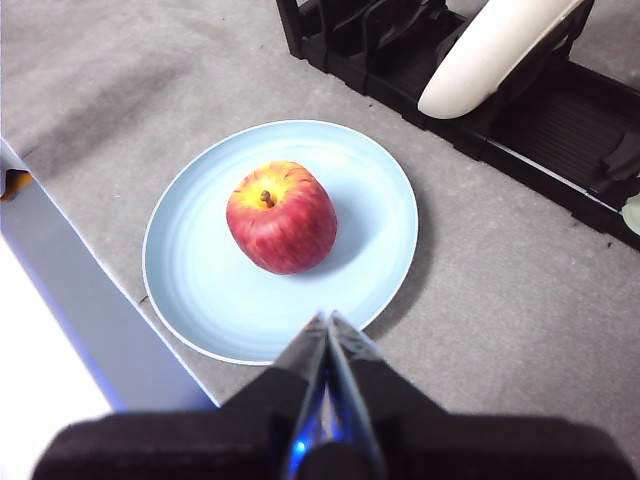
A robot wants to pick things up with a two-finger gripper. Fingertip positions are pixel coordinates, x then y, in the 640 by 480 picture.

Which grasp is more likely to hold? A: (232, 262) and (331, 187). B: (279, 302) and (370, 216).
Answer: A

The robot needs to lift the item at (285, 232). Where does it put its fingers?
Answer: [[223, 250], [344, 197]]

